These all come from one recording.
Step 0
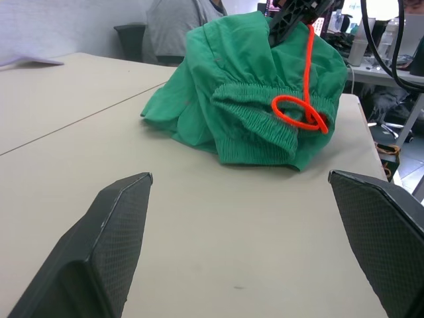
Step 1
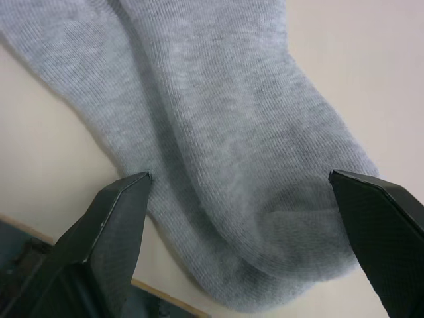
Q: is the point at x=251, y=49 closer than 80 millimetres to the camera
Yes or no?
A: no
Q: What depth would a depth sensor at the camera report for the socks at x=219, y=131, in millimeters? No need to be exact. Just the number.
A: 97
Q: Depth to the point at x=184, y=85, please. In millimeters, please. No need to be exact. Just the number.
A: 96
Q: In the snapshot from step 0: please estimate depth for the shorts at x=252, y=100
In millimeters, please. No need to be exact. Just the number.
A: 280
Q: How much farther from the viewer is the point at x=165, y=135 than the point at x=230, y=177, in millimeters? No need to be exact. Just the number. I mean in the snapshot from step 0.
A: 70
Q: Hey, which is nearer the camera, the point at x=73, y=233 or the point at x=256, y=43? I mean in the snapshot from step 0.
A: point at x=73, y=233
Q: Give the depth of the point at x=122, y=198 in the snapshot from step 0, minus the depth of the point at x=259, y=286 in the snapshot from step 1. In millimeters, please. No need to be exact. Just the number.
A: -21
